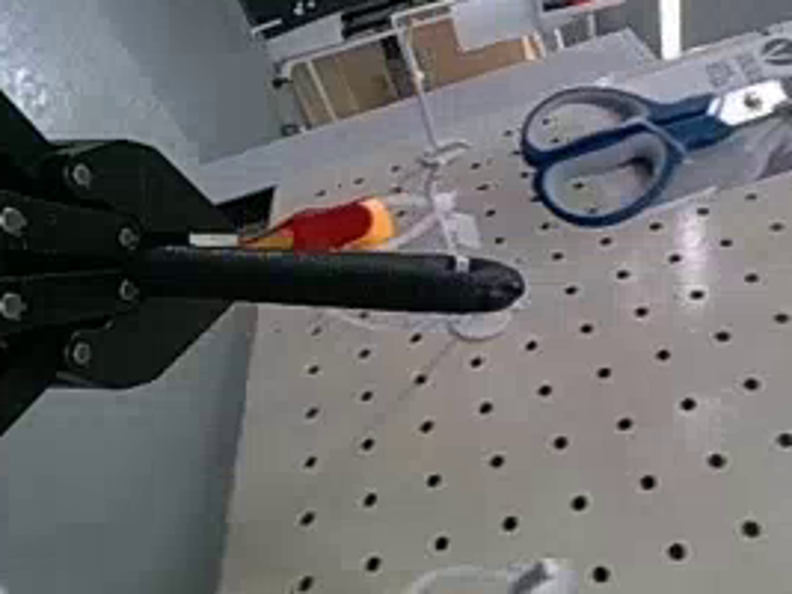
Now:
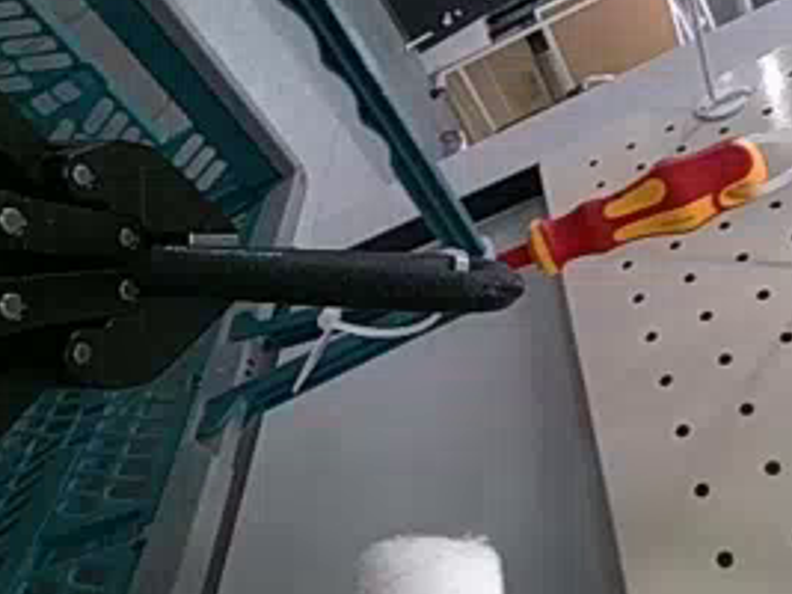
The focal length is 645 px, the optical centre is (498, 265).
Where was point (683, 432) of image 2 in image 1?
[310, 464]
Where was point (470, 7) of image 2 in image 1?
[324, 1]
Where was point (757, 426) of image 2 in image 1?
[371, 461]
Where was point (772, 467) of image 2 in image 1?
[370, 500]
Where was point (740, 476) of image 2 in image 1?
[341, 507]
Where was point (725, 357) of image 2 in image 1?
[367, 395]
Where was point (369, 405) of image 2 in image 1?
[51, 420]
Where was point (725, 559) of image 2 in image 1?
[305, 584]
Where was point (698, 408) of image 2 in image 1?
[329, 441]
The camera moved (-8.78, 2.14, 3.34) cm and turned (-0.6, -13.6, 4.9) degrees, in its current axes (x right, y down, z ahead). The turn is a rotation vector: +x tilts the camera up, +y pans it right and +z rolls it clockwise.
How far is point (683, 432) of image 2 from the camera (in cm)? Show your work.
In image 1: (310, 464)
Lens distortion: small
Without the rotation = (310, 464) rotated by (0.6, 13.6, -4.9) degrees = (485, 458)
Disparity in x = 485 - 683 = -198 px
Pixels from centre = 485 - 498 = -13 px
Depth = (focal length * move right - pixels from centre * move ahead) / disparity = (645 * (-8.78) - (-13) * 3.34) / (-198) = (-5663.1 - (-43.42)) / (-198) = -5619.68 / (-198) = 28.4 cm
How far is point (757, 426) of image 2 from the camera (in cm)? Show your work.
In image 1: (371, 461)
Lens distortion: small
Without the rotation = (371, 461) rotated by (0.6, 13.6, -4.9) degrees = (542, 454)
Disparity in x = 542 - 757 = -215 px
Pixels from centre = 542 - 498 = 44 px
Depth = (focal length * move right - pixels from centre * move ahead) / disparity = (645 * (-8.78) - 44 * 3.34) / (-215) = (-5663.1 - 146.96) / (-215) = -5810.06 / (-215) = 27.0 cm
